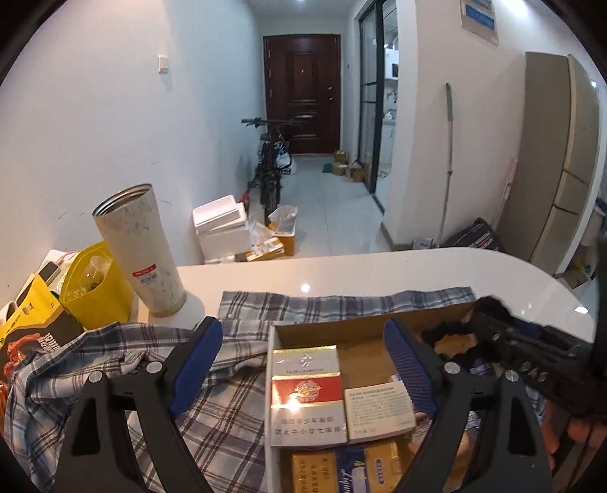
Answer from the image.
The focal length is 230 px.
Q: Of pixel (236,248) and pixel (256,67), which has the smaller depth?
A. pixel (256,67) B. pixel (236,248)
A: B
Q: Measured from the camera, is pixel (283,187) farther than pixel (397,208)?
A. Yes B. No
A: A
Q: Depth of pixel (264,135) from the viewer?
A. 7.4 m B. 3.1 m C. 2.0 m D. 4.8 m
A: C
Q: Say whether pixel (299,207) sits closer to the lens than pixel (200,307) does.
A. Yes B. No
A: B
